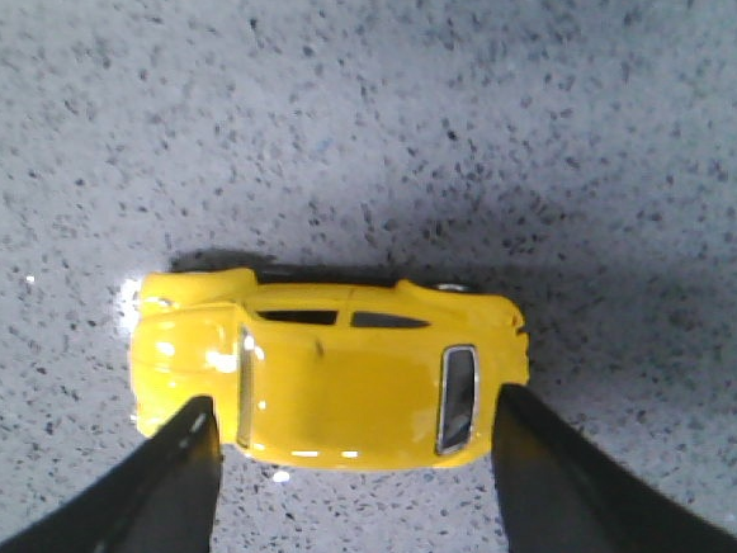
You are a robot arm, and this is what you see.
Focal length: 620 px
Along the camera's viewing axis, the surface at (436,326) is 14.4 centimetres out.
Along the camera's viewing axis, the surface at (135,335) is 15.3 centimetres out.
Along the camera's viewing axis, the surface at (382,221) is 16.7 centimetres out.
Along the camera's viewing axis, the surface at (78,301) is 17.7 centimetres out.
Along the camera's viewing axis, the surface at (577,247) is 16.3 centimetres out.
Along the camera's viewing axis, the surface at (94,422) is 18.2 centimetres out.
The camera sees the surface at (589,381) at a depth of 16.8 centimetres.
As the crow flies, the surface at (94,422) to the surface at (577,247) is 14.5 centimetres.
